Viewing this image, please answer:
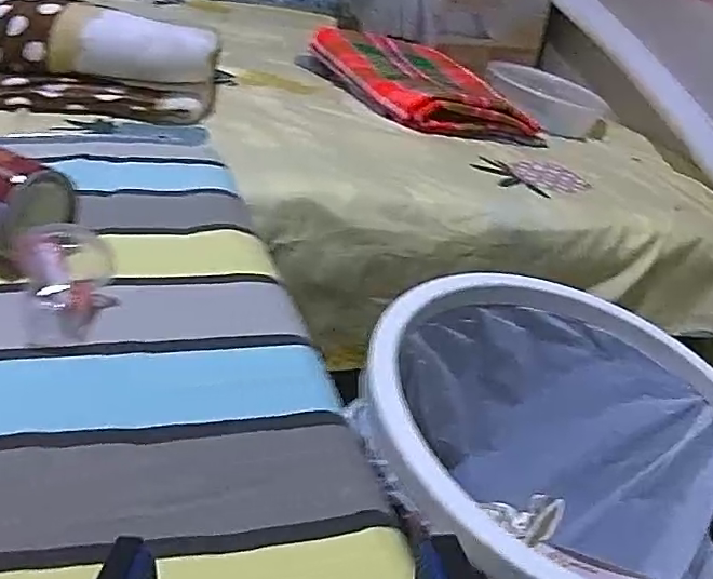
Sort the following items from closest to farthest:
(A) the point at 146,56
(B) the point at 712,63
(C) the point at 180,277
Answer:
(C) the point at 180,277 < (A) the point at 146,56 < (B) the point at 712,63

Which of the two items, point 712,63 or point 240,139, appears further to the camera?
point 712,63

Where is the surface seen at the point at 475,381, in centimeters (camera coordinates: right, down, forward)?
(7.5, 5.6, 40.9)

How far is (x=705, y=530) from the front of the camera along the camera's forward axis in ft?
1.08

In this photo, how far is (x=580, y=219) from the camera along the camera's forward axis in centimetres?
78.8

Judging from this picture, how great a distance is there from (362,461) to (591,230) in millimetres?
633

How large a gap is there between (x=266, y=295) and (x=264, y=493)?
126mm

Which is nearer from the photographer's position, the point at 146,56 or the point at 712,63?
the point at 146,56

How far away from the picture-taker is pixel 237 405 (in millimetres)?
255

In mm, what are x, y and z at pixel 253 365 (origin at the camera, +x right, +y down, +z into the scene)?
(-44, 32, 278)

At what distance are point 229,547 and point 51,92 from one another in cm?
66.7

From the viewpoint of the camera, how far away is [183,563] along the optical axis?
0.19 metres

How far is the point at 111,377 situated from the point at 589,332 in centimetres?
29.0

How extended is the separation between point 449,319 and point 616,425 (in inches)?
5.21

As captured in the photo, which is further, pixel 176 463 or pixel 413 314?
pixel 413 314

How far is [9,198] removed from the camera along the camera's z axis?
27.4cm

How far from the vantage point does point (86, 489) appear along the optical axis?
20.1 centimetres

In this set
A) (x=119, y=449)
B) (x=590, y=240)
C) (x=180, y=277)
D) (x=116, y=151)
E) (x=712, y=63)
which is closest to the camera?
(x=119, y=449)

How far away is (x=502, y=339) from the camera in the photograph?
0.40 meters

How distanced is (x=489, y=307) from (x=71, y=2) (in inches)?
24.92

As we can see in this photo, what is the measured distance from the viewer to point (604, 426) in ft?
1.31

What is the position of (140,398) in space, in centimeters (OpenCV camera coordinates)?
(-8.3, 4.1, 24.6)

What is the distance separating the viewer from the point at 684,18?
3.501 ft
